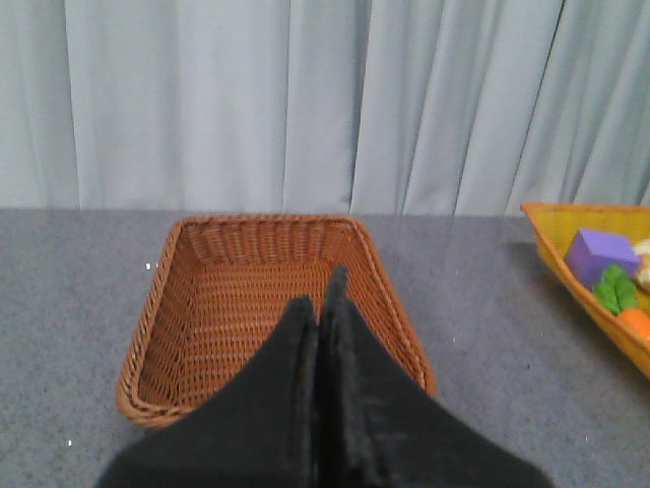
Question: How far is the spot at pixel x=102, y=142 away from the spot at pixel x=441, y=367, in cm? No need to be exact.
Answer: 57cm

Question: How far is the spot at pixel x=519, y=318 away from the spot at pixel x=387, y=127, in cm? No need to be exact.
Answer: 35cm

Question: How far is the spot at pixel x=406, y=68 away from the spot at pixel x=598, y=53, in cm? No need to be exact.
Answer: 31cm

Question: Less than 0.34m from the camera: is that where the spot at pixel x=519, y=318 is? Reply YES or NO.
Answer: NO

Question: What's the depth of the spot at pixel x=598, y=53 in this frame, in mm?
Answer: 791mm

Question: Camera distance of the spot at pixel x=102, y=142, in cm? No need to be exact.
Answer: 75cm

